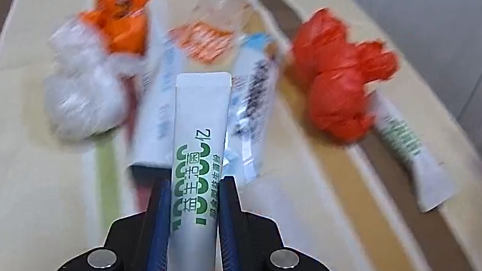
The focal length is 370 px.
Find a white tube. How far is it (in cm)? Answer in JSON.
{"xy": [202, 96], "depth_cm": 14.3}
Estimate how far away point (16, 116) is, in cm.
24.3
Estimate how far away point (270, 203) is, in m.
0.194
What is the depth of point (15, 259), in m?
0.166
